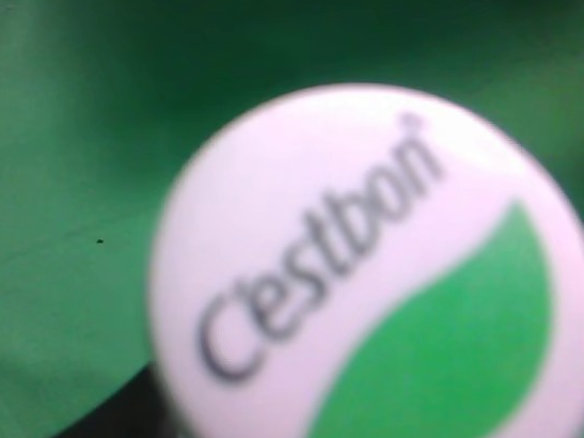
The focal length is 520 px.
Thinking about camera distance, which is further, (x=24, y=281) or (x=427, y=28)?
(x=427, y=28)

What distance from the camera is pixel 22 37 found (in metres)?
0.442

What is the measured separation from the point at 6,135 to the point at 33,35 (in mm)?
92

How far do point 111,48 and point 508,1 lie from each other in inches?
13.08

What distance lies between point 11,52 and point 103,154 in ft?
0.418

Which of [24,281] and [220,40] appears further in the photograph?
[220,40]

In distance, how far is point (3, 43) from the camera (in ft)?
1.446

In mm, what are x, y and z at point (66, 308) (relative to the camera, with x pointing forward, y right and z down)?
(370, -155, 61)

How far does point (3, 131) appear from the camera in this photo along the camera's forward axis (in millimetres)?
414

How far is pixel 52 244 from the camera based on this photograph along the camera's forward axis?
38.4 cm

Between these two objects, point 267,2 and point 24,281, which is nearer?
point 24,281

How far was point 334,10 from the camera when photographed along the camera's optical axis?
440 millimetres

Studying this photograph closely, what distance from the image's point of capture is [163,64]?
1.407 feet

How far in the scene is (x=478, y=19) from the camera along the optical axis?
0.430 metres

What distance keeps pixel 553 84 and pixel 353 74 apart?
0.155 metres

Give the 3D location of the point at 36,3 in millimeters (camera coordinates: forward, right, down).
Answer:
(453, -218, -184)

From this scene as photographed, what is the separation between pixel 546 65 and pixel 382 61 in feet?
0.421

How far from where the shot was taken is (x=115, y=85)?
1.391ft

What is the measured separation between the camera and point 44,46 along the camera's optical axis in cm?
43.9

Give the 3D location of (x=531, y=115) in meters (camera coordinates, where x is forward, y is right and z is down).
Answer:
(0.400, 0.183, -0.079)

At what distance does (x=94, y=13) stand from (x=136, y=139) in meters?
0.128
